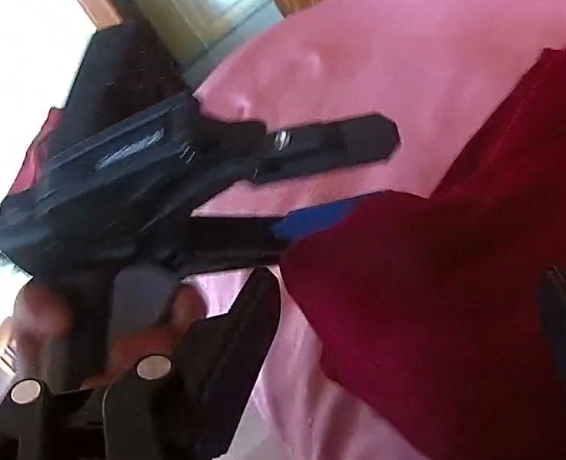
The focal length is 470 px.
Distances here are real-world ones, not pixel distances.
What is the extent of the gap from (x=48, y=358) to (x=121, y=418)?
0.15 metres

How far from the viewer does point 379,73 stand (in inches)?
19.22

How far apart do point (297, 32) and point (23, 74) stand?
6.955ft

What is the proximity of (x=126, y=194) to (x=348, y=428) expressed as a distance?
166 millimetres

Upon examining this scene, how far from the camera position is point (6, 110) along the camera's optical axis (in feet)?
7.27

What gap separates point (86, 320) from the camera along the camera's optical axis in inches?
8.01

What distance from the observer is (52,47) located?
2.15 m

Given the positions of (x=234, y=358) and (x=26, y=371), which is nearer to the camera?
(x=234, y=358)

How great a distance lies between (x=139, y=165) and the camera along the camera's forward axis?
0.16m

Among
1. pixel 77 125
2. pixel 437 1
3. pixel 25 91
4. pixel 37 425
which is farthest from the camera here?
pixel 25 91

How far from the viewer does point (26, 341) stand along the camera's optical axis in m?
0.21

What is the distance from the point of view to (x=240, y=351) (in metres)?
0.10

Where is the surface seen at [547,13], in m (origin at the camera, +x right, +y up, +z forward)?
(0.259, 0.215, 0.389)

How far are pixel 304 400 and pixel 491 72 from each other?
0.32 meters

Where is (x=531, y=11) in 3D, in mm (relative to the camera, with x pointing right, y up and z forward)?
(251, 224, 408)

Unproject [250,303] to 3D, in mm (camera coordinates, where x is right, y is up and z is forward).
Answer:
(-8, -17, 112)

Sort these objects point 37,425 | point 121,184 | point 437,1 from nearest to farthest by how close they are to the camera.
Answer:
point 37,425, point 121,184, point 437,1

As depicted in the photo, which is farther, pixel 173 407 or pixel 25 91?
pixel 25 91

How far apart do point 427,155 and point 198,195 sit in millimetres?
232

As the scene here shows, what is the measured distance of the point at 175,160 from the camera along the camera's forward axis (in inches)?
6.42

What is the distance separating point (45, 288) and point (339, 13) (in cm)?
59.8

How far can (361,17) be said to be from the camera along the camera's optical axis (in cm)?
61.3

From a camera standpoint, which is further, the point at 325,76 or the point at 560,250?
the point at 325,76
